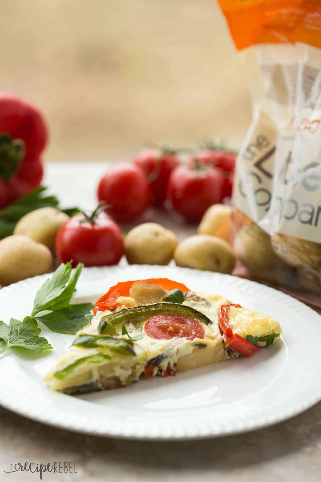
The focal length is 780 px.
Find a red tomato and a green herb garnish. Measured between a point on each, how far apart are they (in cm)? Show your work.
Red tomato: pixel (90, 241), depth ≈ 51.7 cm
Green herb garnish: pixel (67, 318), depth ≈ 43.8 cm
Difference across the image ≈ 4.3 cm
Depth difference = 51.7 - 43.8 = 7.9 cm
Straight-line distance = √(difference across the image² + depth difference²) = √(4.3² + 7.9²) = 9.0 cm
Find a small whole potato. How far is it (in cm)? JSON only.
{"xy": [261, 255], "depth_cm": 51.9}
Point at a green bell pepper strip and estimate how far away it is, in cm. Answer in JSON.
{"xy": [151, 312], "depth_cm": 42.4}
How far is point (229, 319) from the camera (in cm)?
42.8
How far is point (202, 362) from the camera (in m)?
0.413
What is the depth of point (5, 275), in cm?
50.2
